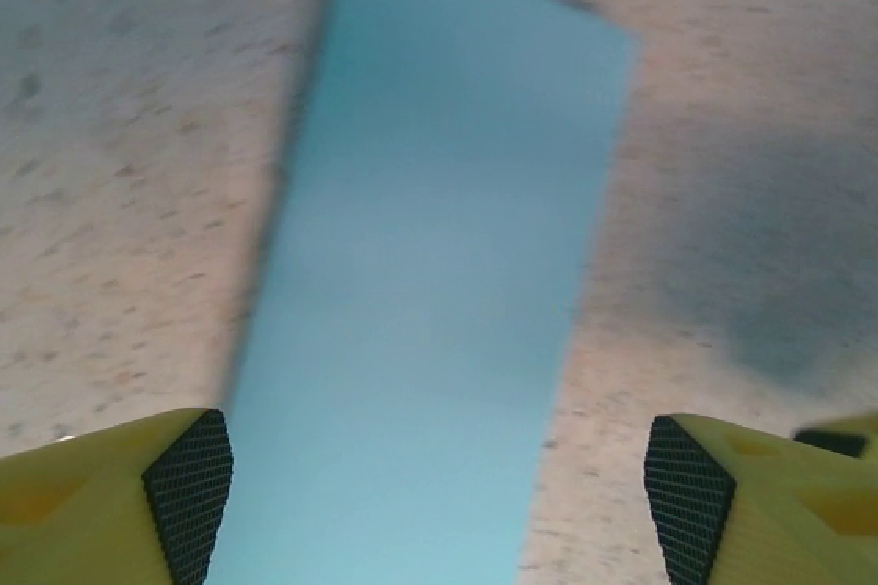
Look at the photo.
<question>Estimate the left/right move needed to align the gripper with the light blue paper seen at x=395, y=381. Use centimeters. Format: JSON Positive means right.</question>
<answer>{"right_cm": -1.3}</answer>
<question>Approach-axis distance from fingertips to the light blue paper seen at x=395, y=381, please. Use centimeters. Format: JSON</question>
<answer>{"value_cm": 8.0}</answer>
